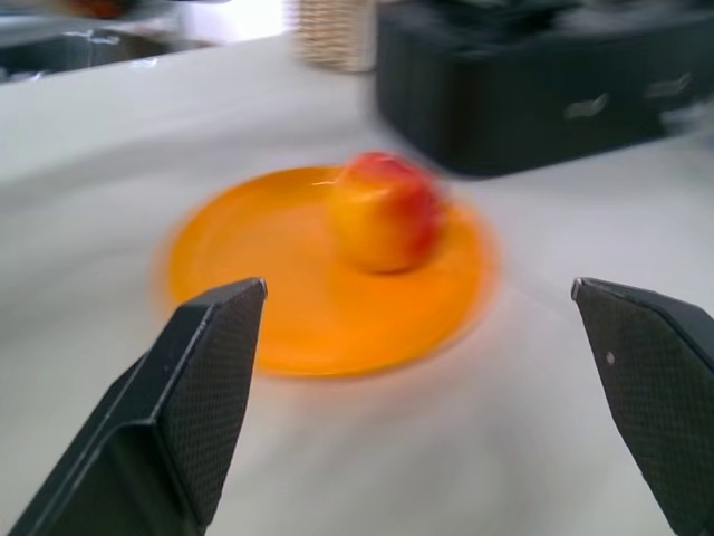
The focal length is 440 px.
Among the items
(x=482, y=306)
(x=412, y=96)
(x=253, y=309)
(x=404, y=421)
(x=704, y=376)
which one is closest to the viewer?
(x=704, y=376)

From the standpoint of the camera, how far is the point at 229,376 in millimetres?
80

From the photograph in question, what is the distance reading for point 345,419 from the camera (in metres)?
0.202

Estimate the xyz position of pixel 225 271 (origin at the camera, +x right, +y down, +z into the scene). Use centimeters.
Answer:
(-7.8, 0.3, 27.5)

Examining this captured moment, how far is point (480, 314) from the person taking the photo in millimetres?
257

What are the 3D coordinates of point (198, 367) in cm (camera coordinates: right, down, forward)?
(-2.3, 1.5, 6.7)

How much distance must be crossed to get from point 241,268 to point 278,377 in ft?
0.286

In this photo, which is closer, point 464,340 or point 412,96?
point 464,340

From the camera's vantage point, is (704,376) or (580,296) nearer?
(704,376)

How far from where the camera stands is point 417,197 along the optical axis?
0.259 m

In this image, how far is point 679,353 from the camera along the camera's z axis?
6.8cm

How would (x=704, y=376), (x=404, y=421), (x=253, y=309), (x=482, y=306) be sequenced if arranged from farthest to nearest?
(x=482, y=306) > (x=404, y=421) > (x=253, y=309) > (x=704, y=376)

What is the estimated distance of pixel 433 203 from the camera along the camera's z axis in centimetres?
27.2

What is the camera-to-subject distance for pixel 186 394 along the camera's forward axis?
0.064 meters

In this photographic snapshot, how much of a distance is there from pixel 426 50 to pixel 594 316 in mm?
312

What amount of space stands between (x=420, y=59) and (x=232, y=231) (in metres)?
0.208

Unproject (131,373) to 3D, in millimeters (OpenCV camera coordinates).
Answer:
(-32, 16, 64)

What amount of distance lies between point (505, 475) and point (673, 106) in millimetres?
421

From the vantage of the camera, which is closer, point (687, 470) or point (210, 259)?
point (687, 470)

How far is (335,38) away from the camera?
0.593m

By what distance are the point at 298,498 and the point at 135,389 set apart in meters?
0.135

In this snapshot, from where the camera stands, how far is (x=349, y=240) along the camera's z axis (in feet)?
0.887

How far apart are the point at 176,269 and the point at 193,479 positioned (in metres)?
0.218
